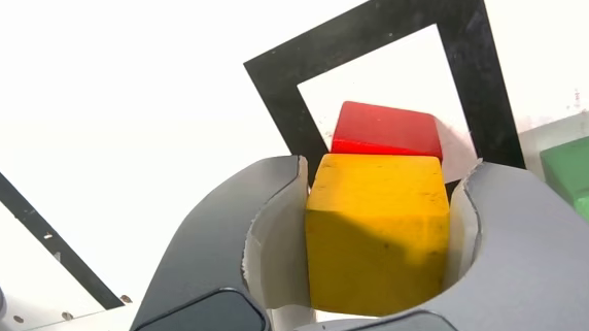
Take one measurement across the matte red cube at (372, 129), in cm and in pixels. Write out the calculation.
Physical span ≈ 3.9 cm
Endpoints: (336, 127), (437, 134)
Apparent span = √((437 - 336)² + (134 - 127)²) = 101 px
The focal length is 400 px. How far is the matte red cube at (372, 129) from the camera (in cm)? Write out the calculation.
Distance = focal length × physical span / apparent span = 400 × 3.9 / 101 = 15.4 cm
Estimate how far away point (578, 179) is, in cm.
14.7
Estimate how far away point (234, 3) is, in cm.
16.2
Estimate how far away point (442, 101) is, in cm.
16.8
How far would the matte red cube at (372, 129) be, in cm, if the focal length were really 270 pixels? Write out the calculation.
Distance = focal length × physical span / apparent span = 270 × 3.9 / 101 = 10.4 cm
